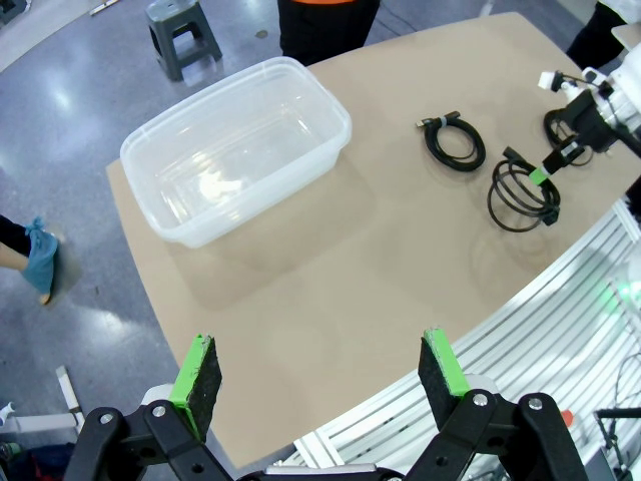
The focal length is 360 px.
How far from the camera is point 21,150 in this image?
1720mm

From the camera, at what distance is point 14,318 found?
4.547ft

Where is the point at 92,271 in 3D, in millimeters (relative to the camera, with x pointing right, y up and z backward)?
(-1076, -109, -1489)

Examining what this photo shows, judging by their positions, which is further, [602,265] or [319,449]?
[602,265]

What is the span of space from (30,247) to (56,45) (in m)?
1.940

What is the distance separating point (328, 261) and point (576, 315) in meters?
0.604

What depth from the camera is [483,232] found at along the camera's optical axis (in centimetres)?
58.5

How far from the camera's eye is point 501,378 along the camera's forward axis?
0.641 metres

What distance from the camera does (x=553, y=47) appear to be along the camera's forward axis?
2.563 ft

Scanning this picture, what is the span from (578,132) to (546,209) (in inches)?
5.87

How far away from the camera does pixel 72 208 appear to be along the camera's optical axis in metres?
1.592

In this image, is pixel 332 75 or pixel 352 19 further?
pixel 352 19

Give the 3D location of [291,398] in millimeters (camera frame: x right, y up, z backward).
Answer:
(-40, -218, -497)

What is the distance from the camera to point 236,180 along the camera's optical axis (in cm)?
60.0

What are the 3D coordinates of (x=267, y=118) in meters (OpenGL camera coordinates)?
(-0.095, 0.237, -0.635)

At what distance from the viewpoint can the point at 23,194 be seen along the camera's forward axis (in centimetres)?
161.8

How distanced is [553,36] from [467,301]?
9.092 ft

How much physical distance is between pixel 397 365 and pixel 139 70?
2.263 metres

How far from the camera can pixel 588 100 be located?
39.3 centimetres

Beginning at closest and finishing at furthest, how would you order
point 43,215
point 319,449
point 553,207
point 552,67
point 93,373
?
point 553,207, point 319,449, point 552,67, point 93,373, point 43,215

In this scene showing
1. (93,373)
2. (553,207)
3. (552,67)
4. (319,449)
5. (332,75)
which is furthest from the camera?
(93,373)

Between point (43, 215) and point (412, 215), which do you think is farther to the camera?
point (43, 215)

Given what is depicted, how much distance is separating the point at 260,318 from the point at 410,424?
35.4 centimetres
